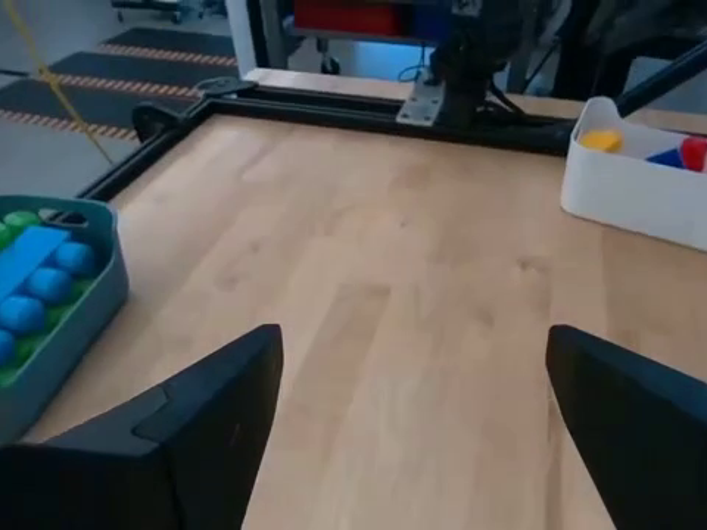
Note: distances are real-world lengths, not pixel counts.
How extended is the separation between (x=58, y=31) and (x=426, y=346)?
479.0 centimetres

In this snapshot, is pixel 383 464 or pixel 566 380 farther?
pixel 383 464

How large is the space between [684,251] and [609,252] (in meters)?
0.076

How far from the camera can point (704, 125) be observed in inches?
24.52

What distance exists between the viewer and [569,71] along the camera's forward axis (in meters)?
0.861

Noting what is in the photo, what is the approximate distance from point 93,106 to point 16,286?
118.03 inches

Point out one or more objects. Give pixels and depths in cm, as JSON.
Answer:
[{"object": "white tray", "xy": [676, 186], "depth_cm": 42.9}]

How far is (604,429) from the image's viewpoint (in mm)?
83

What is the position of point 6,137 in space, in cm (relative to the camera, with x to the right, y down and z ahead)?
(-188.5, -69.3, 264.1)

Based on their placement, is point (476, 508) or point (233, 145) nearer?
point (476, 508)

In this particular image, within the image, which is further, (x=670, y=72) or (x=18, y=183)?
(x=18, y=183)

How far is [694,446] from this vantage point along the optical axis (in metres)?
0.063

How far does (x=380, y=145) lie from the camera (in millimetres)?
637

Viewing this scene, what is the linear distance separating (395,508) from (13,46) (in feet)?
15.312

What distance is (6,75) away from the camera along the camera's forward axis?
3.297m

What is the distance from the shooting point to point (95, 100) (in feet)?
9.654

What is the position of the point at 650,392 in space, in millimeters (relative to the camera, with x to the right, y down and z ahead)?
(45, 19, 71)

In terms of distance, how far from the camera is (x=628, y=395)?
76mm
